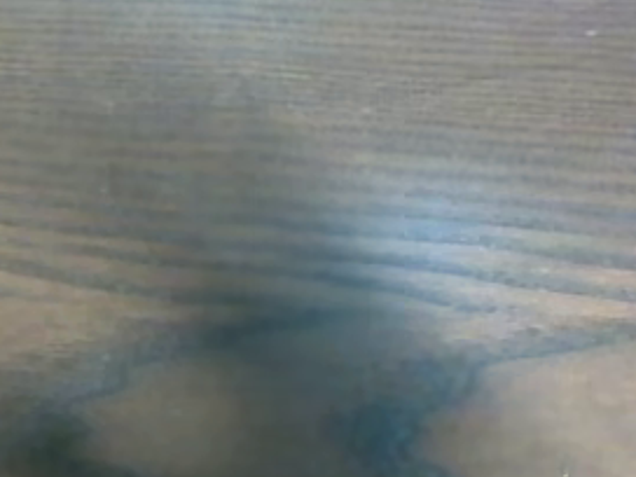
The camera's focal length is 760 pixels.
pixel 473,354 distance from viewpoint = 20 centimeters
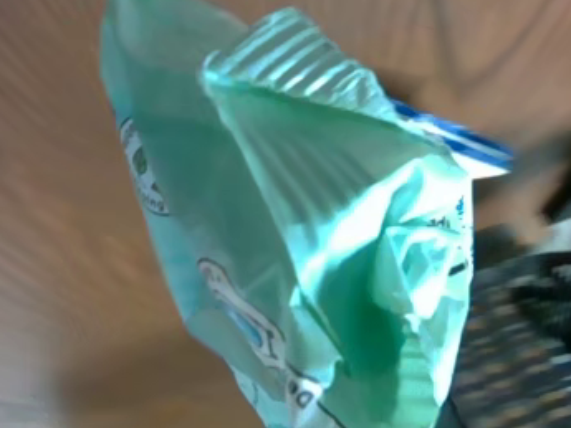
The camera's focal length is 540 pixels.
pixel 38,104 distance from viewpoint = 22 centimeters
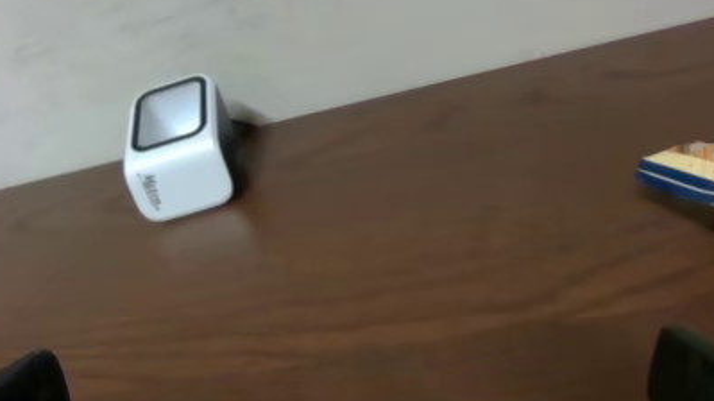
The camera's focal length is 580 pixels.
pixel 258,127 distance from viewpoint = 64 centimeters
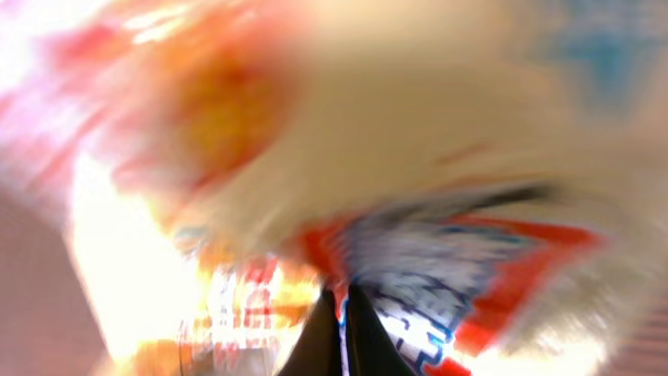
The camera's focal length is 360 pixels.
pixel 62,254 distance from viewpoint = 14 centimeters
